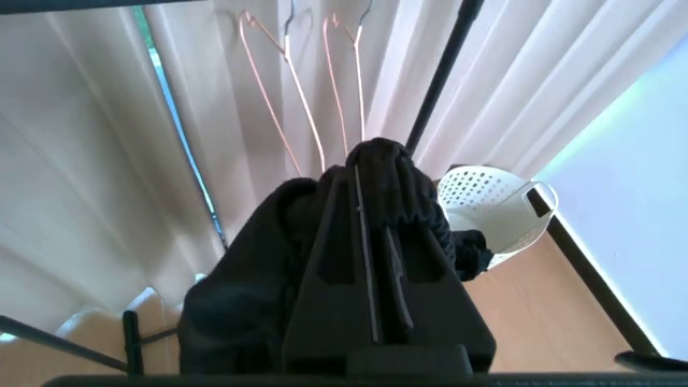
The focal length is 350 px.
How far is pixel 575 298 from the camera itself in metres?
1.46

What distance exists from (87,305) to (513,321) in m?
1.55

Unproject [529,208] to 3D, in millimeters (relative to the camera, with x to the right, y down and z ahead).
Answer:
(733, 62, 1360)

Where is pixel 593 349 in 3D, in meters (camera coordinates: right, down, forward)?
(0.983, 0.613, 1.348)

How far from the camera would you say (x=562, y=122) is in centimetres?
125.2

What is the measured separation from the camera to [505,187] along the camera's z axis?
140.5 centimetres

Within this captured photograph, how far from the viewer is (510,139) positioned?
1248 mm

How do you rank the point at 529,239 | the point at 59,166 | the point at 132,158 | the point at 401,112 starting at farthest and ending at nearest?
the point at 529,239 → the point at 401,112 → the point at 132,158 → the point at 59,166

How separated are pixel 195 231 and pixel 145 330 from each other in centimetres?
53.1

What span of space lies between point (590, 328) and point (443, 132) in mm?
1042

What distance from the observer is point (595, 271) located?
1449 mm

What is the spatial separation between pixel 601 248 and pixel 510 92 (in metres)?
0.88

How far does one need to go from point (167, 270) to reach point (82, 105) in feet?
2.11

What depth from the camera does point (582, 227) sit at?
4.809 ft

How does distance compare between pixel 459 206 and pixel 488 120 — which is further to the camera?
pixel 459 206

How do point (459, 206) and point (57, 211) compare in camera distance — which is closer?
point (57, 211)

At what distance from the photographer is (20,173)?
61.2 cm

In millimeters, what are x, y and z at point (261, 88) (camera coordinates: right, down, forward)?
(-145, -192, 654)

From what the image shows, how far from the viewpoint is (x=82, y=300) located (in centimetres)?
114.4

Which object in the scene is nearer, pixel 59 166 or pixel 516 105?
pixel 59 166

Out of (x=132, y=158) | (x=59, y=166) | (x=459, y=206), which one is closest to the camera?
(x=59, y=166)

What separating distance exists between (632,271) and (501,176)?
591 mm

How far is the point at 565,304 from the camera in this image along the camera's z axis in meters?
1.44
